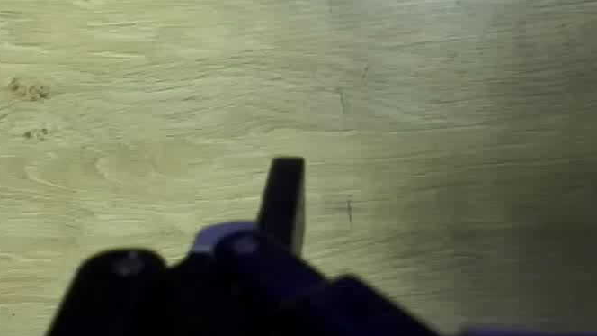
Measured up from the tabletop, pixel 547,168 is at 0.000 m.
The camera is 0.339 m above the tabletop.
